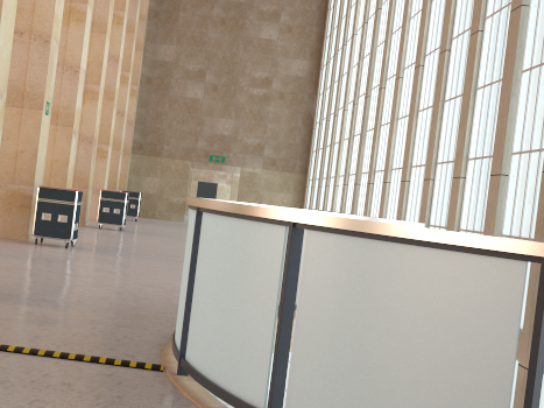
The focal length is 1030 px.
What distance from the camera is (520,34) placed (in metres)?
21.8

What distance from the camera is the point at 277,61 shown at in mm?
61916

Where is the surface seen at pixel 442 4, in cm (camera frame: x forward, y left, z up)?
(3036, -485, 575)

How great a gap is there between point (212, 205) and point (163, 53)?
53.2 meters

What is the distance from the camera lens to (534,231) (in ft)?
64.9

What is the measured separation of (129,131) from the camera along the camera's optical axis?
6018 centimetres

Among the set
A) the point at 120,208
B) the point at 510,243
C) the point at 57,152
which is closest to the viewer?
the point at 510,243

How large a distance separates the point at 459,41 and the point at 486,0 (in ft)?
8.40

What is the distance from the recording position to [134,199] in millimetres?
52683

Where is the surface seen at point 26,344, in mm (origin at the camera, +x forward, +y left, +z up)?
(10782, 2613, -1498)

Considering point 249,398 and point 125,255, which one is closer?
point 249,398

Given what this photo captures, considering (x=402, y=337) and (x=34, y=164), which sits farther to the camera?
(x=34, y=164)

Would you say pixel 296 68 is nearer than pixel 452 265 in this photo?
No

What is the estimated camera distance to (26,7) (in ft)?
89.4

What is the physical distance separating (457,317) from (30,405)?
3.47m

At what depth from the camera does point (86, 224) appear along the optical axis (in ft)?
135

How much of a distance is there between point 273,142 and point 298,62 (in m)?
5.03

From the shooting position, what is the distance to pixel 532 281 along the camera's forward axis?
1904 centimetres

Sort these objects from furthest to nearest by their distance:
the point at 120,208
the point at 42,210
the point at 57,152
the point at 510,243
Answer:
the point at 120,208, the point at 57,152, the point at 42,210, the point at 510,243

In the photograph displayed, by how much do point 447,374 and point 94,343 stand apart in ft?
19.1

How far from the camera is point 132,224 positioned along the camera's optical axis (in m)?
48.4

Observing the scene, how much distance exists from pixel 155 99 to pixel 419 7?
3013 cm

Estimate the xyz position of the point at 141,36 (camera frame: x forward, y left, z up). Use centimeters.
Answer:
(6016, 766, 984)
